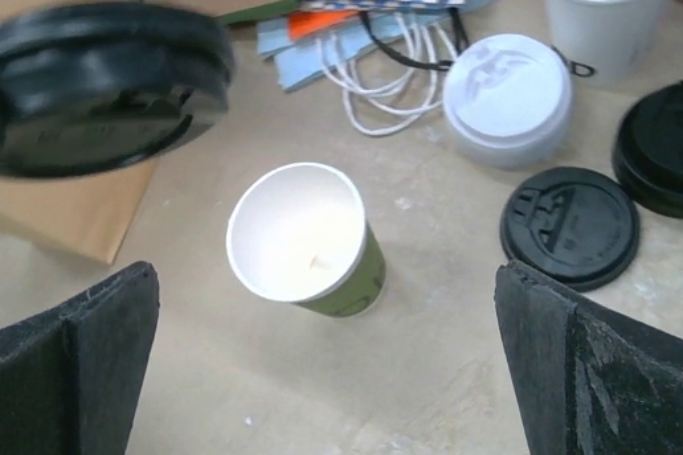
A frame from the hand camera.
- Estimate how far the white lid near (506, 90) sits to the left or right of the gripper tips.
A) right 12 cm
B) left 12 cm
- A
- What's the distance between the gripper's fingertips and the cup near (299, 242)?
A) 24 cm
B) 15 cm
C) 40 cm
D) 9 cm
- A
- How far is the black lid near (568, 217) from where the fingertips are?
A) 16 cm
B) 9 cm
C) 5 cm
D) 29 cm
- D
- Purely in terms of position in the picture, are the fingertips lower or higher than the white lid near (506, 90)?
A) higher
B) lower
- B
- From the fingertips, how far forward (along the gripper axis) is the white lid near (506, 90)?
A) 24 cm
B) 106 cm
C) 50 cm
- A
